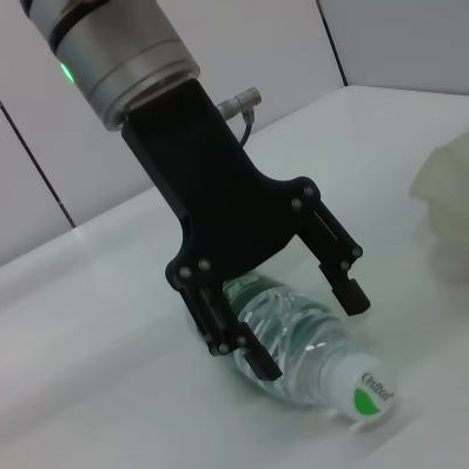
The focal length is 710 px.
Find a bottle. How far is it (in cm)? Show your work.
Position in the image: (328, 371)
Endpoints: (282, 398), (327, 308)
Span in the image = √((327 − 282)² + (398 − 308)²) = 101 px
Real span ≈ 5.7 cm
Depth = focal length × real span / span in the image = 710 × 5.7 / 101 = 40.1 cm
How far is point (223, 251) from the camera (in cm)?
33.8
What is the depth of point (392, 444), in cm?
36.0
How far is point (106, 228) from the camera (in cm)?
83.7
